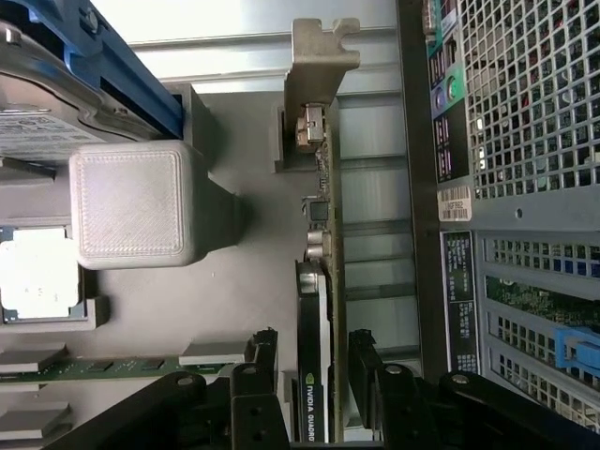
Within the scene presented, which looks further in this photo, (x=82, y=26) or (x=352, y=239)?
(x=352, y=239)

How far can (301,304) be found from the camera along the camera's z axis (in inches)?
5.75

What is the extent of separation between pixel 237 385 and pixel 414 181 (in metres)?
0.16

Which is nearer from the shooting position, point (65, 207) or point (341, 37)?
point (341, 37)

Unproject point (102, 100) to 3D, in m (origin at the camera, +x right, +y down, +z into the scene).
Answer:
(-0.063, -0.041, 0.117)

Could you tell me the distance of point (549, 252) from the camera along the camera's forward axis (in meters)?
0.14

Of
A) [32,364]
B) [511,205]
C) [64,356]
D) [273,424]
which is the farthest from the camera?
[64,356]

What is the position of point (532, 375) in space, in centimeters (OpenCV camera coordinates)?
(10.7, 6.7, 16.7)

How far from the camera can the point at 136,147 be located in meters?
0.08

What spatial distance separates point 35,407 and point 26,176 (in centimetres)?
13.7

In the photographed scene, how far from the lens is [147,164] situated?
81 millimetres

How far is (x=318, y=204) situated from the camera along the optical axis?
0.15 meters

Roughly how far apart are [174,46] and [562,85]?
20.6cm

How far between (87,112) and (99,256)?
6.7cm

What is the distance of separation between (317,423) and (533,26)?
0.539 ft

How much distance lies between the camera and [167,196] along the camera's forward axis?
0.266ft

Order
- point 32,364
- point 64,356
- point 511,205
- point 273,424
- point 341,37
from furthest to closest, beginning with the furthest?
point 64,356, point 32,364, point 511,205, point 341,37, point 273,424

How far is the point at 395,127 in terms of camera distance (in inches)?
8.94

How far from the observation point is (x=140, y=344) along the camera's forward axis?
0.727ft

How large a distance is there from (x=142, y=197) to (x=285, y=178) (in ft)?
0.48

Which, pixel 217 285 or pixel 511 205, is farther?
pixel 217 285

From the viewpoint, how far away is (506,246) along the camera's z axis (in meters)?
0.18

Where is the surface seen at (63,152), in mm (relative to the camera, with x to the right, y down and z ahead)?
(-115, -38, 178)
